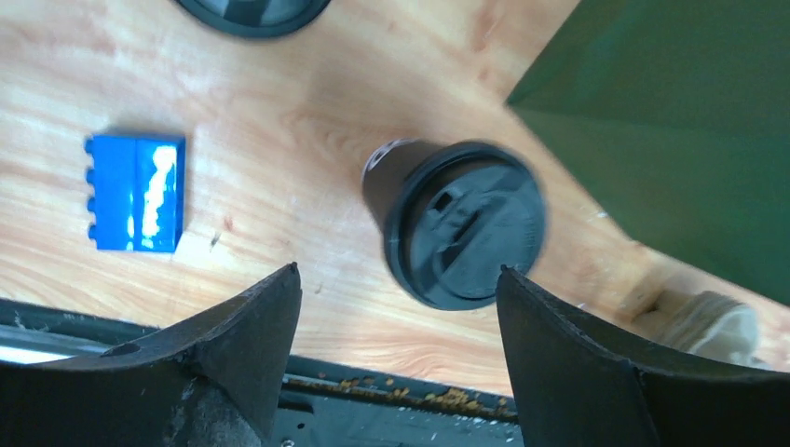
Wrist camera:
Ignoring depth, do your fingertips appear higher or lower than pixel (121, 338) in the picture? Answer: Higher
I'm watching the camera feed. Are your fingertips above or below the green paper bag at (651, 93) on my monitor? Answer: Below
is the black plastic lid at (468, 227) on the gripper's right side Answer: Yes
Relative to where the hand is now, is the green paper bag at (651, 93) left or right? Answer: right
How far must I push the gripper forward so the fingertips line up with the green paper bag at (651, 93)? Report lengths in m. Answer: 0.099
